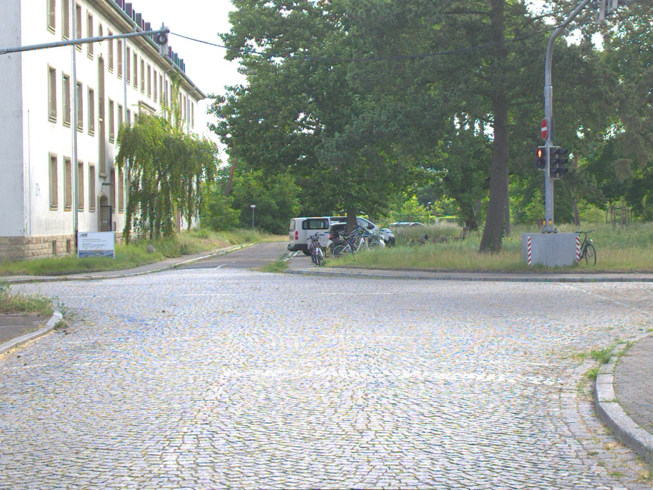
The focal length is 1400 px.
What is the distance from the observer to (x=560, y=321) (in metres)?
21.0

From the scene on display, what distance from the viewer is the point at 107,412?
1139cm

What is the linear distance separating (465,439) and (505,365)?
16.6 ft

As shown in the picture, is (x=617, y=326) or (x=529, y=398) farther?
(x=617, y=326)

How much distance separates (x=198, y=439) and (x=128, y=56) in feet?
208

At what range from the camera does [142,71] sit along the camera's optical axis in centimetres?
7666

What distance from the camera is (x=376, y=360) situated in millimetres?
15257

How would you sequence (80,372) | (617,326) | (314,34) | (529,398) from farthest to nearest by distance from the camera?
(314,34)
(617,326)
(80,372)
(529,398)

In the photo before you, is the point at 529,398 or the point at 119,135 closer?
the point at 529,398

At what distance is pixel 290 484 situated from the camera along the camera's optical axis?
26.9 feet

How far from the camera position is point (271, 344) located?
56.6 feet

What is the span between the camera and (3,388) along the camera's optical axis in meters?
13.5

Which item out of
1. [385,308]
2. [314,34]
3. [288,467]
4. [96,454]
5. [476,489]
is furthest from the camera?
[314,34]

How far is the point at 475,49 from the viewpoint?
43.7 metres

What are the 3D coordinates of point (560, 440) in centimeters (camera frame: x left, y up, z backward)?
(-170, -141, -1013)

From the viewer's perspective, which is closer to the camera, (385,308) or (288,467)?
(288,467)

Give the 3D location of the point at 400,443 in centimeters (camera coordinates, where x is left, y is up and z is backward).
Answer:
(-52, -138, -979)

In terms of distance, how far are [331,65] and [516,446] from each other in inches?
1902

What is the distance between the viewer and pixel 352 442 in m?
9.75

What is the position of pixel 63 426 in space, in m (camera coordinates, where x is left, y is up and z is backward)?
(2.00, -1.37, -10.66)

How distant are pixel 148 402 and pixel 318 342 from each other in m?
5.65

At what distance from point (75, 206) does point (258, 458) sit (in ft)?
160

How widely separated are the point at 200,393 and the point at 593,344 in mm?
6904
